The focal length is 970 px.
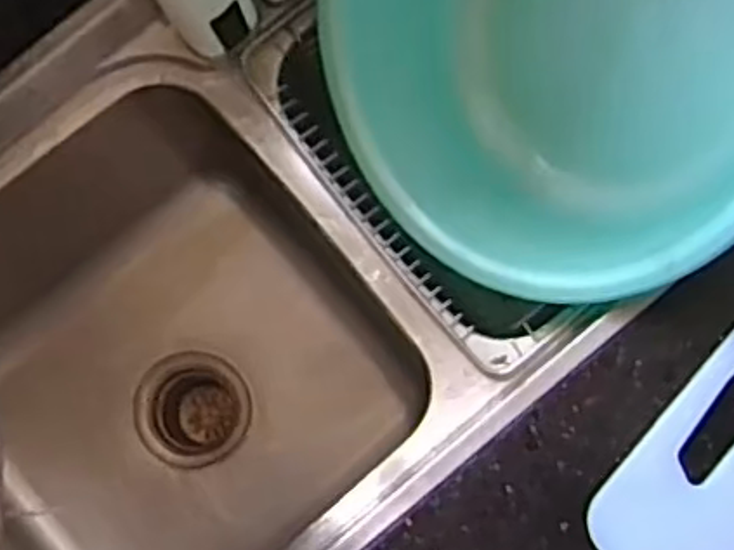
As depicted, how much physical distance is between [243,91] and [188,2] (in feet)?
0.309

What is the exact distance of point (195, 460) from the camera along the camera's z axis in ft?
3.072

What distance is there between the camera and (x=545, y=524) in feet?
2.138

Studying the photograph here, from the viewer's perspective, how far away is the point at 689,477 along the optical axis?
2.116 ft

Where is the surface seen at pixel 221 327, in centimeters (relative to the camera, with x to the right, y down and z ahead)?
(-13.6, 5.3, 95.7)

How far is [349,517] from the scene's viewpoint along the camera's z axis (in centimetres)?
70.2

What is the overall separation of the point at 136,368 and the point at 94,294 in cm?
8.0

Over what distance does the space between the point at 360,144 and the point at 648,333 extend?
0.871 feet

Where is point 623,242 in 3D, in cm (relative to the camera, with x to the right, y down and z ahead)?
(17.7, -2.3, 66.0)

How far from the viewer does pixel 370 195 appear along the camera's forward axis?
768mm

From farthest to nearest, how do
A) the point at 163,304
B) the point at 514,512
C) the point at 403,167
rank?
1. the point at 163,304
2. the point at 403,167
3. the point at 514,512

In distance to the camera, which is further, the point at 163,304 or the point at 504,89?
the point at 163,304

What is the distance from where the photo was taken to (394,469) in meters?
0.726

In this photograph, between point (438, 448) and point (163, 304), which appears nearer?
point (438, 448)

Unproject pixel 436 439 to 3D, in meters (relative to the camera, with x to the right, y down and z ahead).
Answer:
(0.053, 0.125, 0.724)

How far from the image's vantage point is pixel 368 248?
0.748m

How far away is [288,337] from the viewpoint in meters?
0.933

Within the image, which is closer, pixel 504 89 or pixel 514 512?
pixel 514 512

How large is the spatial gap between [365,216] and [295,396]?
23.7 centimetres

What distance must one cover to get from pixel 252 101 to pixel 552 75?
0.796 feet

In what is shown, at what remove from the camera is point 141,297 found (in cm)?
97.6

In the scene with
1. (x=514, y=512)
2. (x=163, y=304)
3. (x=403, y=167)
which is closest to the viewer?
(x=514, y=512)

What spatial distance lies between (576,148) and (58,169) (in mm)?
470
